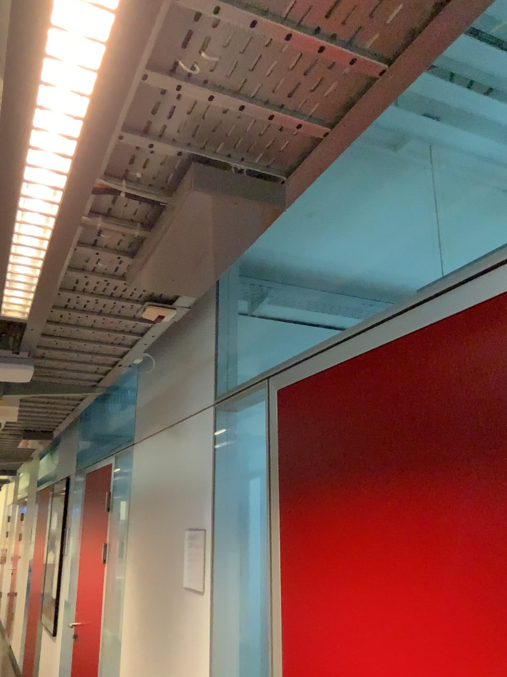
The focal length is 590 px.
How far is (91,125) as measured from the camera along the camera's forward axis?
32.7 inches

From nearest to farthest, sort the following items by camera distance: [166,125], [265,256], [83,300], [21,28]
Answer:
[21,28]
[166,125]
[83,300]
[265,256]

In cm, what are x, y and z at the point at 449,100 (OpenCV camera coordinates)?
(79, -96, 239)

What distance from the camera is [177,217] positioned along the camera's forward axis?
1.10m

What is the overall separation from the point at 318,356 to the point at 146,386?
185cm

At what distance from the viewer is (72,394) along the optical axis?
284 centimetres

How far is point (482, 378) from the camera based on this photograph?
1044 mm

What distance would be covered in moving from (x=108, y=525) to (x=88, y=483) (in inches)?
14.1

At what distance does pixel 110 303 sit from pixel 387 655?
1118 mm

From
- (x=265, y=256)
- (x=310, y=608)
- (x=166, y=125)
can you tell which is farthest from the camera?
(x=265, y=256)

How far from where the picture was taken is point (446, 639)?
1.05m

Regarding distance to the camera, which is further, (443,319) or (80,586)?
(80,586)

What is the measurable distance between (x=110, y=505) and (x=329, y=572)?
2.97 meters

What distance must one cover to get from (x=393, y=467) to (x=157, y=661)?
1.77 metres

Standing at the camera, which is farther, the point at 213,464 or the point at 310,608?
the point at 213,464

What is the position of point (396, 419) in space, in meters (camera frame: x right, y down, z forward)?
(0.30, 0.17, 1.26)

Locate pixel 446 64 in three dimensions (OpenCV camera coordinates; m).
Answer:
(0.71, -1.01, 2.19)

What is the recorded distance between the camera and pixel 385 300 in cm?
349

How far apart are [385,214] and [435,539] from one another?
2.06 m

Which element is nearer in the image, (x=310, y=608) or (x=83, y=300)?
(x=310, y=608)

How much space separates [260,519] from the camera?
2101mm

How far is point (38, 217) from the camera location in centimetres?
113

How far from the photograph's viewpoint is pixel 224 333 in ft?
7.69
